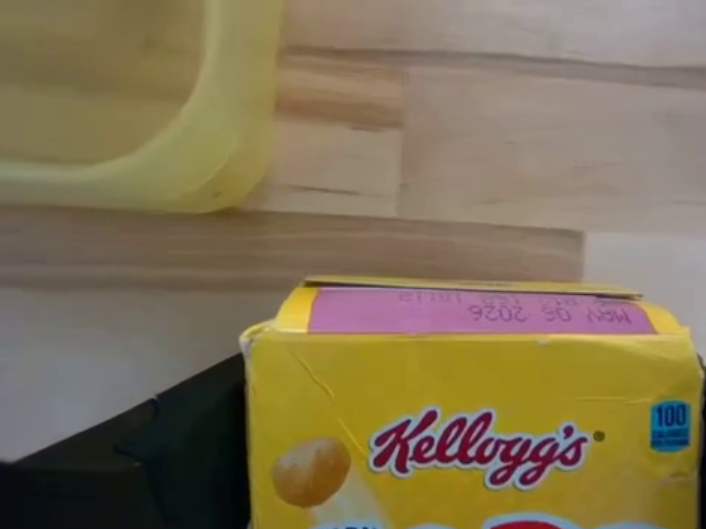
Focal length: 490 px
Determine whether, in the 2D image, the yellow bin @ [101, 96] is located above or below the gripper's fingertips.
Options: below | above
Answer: above
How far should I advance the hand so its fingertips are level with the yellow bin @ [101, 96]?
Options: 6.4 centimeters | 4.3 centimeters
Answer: 4.3 centimeters
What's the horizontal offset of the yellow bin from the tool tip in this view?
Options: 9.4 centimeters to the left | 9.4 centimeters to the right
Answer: 9.4 centimeters to the left
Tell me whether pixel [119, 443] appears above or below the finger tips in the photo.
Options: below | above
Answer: below
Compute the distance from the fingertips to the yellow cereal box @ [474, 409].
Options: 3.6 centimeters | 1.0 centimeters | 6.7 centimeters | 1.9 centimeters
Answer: 3.6 centimeters
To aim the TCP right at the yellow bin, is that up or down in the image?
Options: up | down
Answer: up
